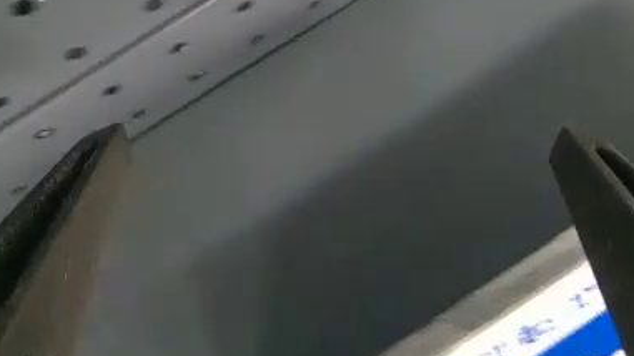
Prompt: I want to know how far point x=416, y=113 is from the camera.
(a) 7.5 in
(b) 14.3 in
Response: a

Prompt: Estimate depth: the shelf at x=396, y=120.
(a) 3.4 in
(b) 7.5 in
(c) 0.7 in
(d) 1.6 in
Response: b

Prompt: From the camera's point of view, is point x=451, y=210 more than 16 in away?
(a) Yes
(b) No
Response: b

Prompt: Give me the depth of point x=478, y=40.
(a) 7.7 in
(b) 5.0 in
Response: a

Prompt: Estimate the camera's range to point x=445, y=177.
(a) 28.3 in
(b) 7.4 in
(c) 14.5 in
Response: b

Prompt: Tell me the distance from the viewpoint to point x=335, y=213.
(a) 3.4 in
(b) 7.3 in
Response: b

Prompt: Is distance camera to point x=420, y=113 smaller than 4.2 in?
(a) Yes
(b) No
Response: b

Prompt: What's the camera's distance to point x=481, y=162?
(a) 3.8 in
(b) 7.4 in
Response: b

